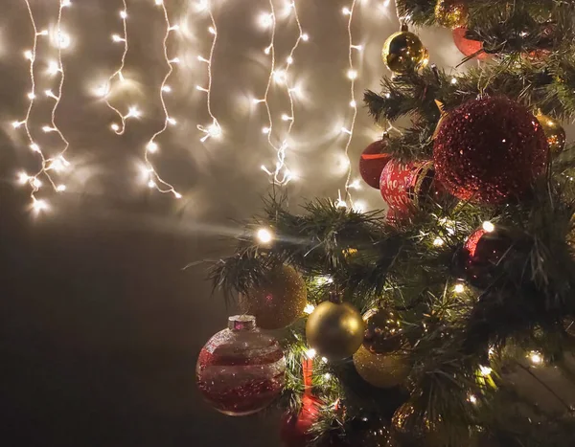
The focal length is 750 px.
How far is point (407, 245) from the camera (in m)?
0.675
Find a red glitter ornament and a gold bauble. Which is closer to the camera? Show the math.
Red glitter ornament: pixel (490, 150), depth: about 59.8 cm
Gold bauble: pixel (277, 299), depth: about 72.6 cm
Depths: 59.8 < 72.6
Answer: red glitter ornament
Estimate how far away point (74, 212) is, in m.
0.959
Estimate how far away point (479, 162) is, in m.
0.601
